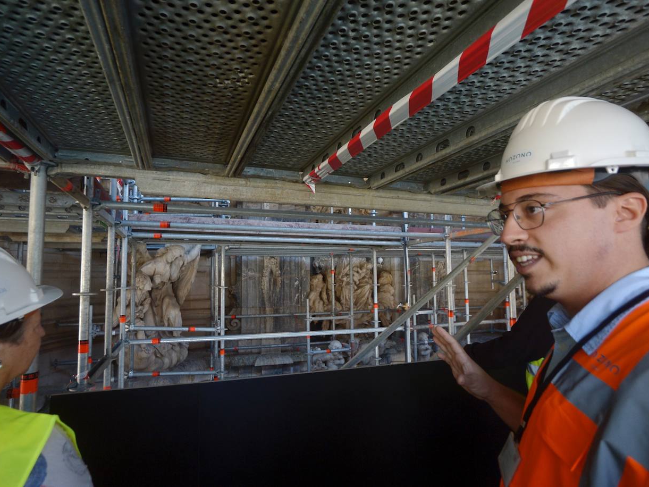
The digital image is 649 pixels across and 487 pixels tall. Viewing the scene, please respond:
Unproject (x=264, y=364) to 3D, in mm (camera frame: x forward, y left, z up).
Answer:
(7485, 1363, -2734)

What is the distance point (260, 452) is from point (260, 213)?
5.85 feet

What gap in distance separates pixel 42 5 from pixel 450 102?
4.61 feet

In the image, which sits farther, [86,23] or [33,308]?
[33,308]

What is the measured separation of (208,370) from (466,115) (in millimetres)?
5647

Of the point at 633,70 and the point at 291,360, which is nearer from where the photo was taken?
the point at 633,70

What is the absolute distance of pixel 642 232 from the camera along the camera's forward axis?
2.84 feet

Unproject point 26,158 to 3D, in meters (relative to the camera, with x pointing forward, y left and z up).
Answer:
(1.77, 1.60, 0.46)

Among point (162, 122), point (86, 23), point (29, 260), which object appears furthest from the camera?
point (29, 260)

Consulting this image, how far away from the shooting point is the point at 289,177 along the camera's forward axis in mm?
2351

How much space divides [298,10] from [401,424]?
189 centimetres

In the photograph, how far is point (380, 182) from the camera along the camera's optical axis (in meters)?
2.41

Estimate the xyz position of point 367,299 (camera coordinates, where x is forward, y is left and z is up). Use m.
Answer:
(9.02, -1.15, -1.52)

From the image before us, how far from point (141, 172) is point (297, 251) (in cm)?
451

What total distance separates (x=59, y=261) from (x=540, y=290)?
29.7 ft

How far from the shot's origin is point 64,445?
2.82 ft

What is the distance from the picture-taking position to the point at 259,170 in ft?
7.51

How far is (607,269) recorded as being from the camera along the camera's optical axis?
84 centimetres

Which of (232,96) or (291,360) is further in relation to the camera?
(291,360)

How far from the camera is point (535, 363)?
61.7 inches

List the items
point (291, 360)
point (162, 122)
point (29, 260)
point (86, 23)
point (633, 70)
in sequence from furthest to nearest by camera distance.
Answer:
point (291, 360)
point (29, 260)
point (162, 122)
point (633, 70)
point (86, 23)

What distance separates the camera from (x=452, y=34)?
3.40 ft

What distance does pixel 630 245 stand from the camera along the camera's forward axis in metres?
0.84
